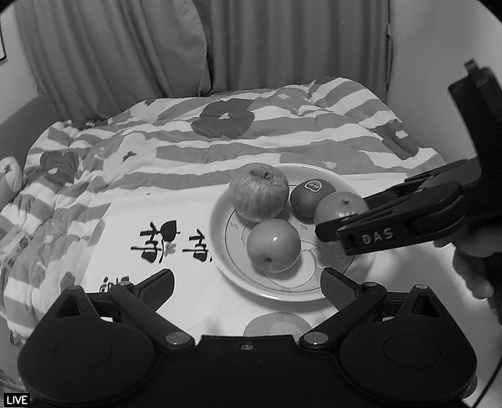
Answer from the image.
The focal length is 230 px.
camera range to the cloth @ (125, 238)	30.7cm
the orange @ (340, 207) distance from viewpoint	20.5cm
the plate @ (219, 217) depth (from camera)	28.6cm
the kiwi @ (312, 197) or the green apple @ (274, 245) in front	the green apple
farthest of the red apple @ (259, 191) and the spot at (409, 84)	the spot at (409, 84)
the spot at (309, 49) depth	98.9cm
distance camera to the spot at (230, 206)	30.3cm
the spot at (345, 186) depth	28.8cm
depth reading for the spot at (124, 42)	83.0cm
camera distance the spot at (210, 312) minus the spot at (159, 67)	-74.4cm
